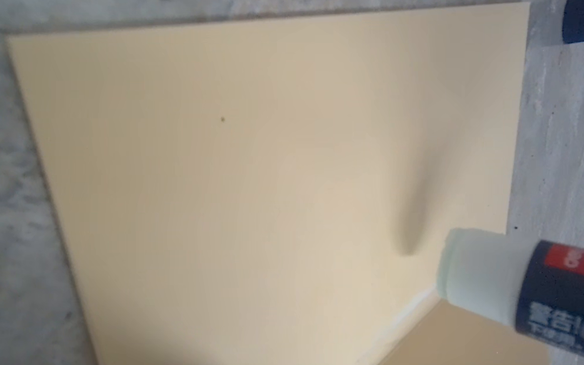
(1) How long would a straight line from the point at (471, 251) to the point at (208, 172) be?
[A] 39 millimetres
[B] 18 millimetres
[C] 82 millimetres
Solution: C
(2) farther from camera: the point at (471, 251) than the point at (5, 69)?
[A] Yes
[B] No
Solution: A
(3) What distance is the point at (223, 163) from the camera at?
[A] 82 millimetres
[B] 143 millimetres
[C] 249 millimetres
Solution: A
